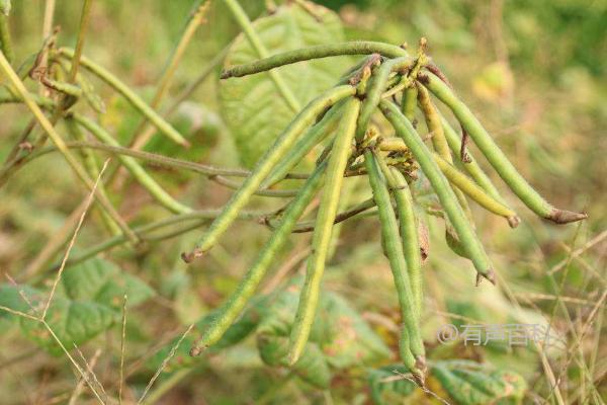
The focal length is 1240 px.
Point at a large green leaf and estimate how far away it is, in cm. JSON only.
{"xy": [69, 324], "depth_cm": 55.5}
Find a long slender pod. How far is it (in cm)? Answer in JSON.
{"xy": [323, 230], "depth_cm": 37.7}
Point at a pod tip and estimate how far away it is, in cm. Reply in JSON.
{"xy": [566, 216], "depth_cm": 39.0}
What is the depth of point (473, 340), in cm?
64.7
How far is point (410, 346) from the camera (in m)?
0.371
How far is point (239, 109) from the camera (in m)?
0.629
